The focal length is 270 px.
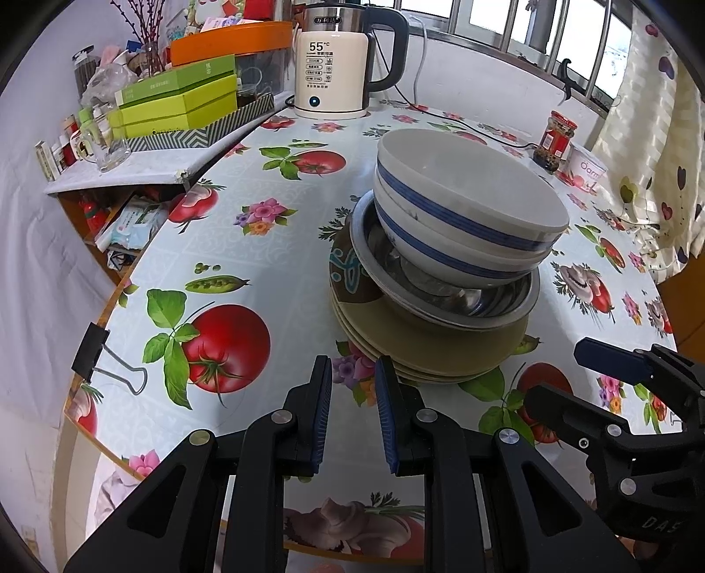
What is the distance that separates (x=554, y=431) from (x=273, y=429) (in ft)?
0.383

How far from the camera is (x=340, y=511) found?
118 mm

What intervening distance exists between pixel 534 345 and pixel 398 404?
17.1cm

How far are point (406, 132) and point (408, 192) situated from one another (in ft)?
0.219

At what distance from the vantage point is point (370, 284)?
0.174 metres

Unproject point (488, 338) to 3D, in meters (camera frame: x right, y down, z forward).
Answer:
(0.086, 0.026, 0.151)

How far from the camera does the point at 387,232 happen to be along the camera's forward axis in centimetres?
13.5

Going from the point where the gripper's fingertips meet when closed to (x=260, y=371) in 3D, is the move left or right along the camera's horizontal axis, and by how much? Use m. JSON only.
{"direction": "left", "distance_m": 0.058}

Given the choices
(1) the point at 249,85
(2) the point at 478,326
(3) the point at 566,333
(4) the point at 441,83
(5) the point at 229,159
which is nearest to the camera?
(2) the point at 478,326

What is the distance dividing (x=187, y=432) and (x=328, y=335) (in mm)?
119

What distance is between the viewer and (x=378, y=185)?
12.2 centimetres

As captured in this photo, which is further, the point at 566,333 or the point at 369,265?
the point at 566,333

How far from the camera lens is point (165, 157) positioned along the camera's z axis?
0.337 m

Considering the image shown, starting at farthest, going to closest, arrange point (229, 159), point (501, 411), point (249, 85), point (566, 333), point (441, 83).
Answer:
point (441, 83) → point (249, 85) → point (229, 159) → point (566, 333) → point (501, 411)

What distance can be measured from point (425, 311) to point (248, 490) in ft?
0.339

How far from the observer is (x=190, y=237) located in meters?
0.228

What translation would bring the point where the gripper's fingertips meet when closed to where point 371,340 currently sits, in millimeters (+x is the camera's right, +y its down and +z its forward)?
(12, -11, 16)

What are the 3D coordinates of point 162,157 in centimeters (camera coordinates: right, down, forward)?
(-32.6, -24.0, 33.9)

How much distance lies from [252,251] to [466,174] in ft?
0.586

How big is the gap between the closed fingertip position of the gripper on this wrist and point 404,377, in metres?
0.043

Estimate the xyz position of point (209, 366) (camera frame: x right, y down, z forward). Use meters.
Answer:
(-0.096, 0.048, 0.162)

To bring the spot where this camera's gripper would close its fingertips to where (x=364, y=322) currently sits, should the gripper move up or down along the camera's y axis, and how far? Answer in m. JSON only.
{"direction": "up", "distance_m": 0.020}

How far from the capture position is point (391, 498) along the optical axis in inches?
4.86

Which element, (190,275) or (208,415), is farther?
(190,275)

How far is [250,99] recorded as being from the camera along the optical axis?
1.410 ft

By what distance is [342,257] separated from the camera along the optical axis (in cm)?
17.8

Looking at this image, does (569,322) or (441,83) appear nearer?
(569,322)
